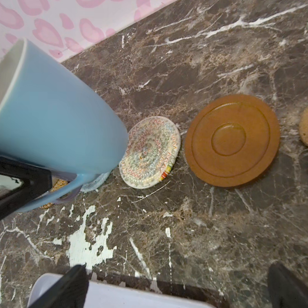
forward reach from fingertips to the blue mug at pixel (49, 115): 2.8 inches.
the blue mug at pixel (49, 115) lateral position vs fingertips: Left: 3.3 inches.
